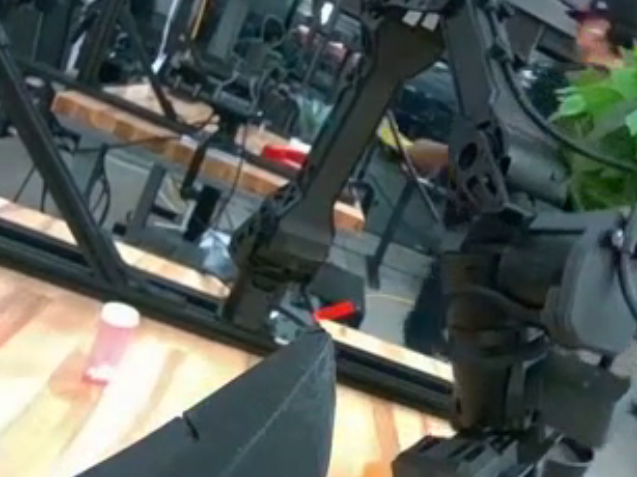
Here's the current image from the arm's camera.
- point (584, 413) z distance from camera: 383 mm
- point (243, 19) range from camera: 4018 mm
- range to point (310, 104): 2034 mm
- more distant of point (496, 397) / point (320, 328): point (320, 328)
